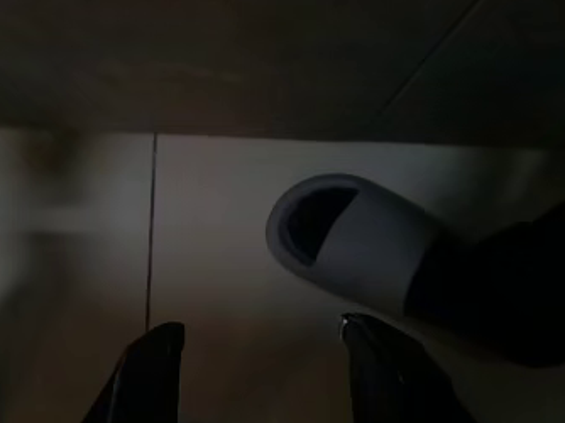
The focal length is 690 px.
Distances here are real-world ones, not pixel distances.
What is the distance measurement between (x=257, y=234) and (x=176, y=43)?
27.6 centimetres

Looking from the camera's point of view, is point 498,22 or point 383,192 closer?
point 498,22

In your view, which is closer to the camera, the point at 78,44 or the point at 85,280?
the point at 78,44

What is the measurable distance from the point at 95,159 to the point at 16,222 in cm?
10.0

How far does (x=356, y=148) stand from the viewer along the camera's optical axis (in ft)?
2.252

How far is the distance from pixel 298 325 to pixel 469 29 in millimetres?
343

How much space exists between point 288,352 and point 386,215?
16.0 cm

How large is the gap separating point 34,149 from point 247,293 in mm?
254

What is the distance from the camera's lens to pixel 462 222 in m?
0.689

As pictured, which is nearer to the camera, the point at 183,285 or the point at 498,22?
the point at 498,22

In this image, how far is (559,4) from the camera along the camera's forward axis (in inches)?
15.14

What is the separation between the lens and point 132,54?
451mm

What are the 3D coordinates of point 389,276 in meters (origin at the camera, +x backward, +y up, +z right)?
(-0.626, -0.058, 0.094)

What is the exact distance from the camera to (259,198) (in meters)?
0.677

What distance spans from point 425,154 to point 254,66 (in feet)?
0.890

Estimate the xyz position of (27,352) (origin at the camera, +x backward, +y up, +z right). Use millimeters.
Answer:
(-640, -136, -247)

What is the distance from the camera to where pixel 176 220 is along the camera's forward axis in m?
0.667

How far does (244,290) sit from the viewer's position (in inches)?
26.17

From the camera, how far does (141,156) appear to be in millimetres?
670

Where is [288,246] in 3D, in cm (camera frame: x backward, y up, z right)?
(-65.2, -3.2, 0.4)

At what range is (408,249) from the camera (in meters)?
0.624
